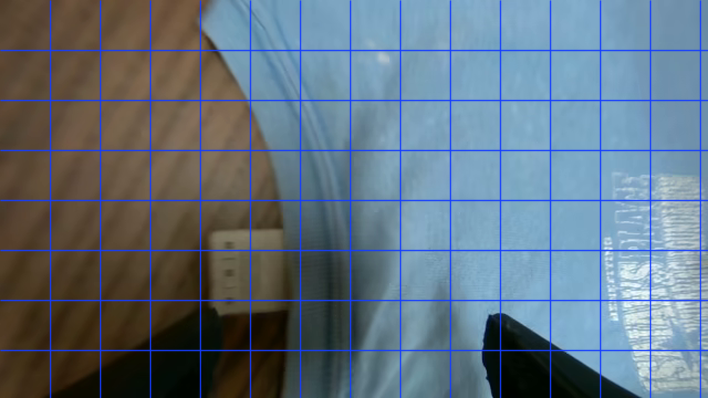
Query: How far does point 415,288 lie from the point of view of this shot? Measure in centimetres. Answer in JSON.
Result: {"answer_cm": 13.3}
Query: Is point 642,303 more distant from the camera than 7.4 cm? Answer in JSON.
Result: {"answer": true}
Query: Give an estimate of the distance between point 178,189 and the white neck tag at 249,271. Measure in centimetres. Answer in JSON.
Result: {"answer_cm": 3.6}
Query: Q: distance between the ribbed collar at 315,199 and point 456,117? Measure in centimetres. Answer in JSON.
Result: {"answer_cm": 6.5}
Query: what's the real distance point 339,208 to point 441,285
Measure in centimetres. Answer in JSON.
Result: {"answer_cm": 4.8}
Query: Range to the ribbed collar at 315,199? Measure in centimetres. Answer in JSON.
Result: {"answer_cm": 12.8}
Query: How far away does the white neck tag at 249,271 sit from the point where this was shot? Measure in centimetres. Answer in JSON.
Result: {"answer_cm": 12.1}
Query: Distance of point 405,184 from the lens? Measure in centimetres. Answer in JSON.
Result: {"answer_cm": 13.6}
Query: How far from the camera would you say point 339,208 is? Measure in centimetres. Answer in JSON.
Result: {"answer_cm": 12.9}
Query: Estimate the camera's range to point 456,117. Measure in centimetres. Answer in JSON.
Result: {"answer_cm": 14.2}
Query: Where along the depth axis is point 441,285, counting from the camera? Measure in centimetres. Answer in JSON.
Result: {"answer_cm": 13.6}
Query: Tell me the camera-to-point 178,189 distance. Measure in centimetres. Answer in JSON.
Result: {"answer_cm": 11.8}
